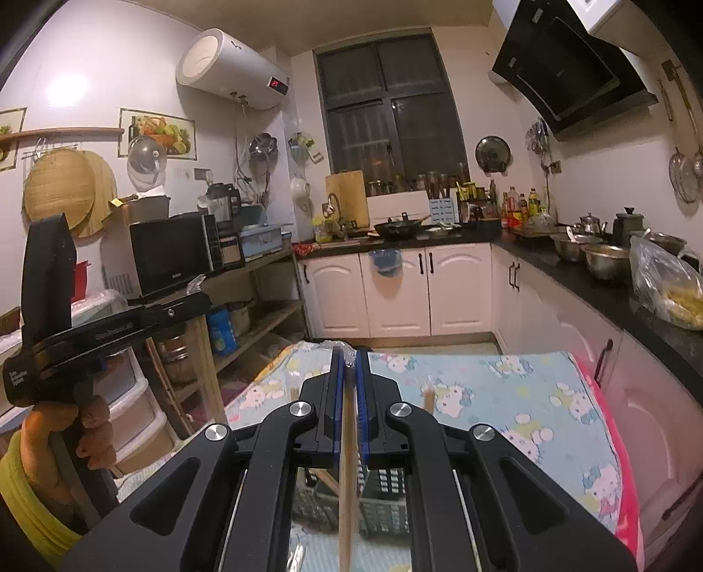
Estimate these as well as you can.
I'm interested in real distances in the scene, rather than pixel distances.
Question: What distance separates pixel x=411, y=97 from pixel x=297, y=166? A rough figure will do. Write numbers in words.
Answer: One hundred sixteen centimetres.

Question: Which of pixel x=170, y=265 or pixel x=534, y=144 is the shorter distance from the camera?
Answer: Pixel x=170, y=265.

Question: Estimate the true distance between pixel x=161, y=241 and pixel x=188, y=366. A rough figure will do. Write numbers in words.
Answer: Forty-eight centimetres.

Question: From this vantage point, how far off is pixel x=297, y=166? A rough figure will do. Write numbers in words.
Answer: Two hundred two centimetres.

